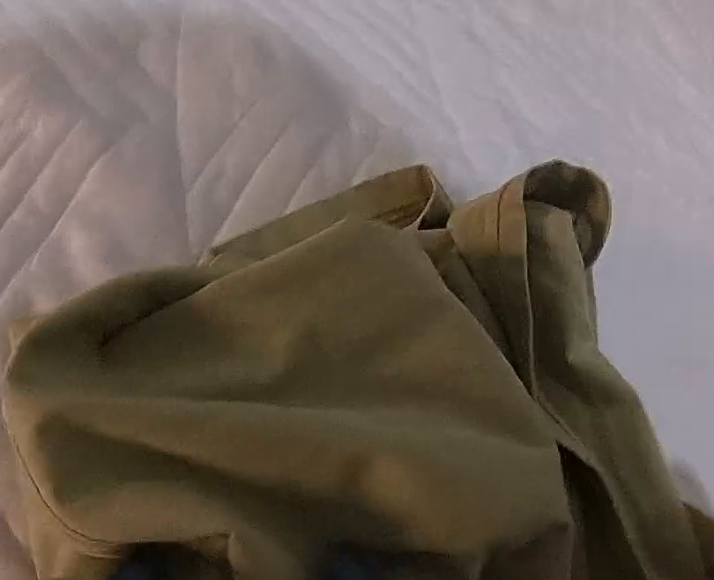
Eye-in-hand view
Find a crumpled olive garment. Give the pixel, then the depth in cm. [305, 389], 16.7cm
Is the surface at [368, 484] nearer to the point the photo was taken from than the surface at [709, 381]? (yes/no) Yes.
Depth of the surface at [453, 318] from the viewer, in cm? 17.9cm.
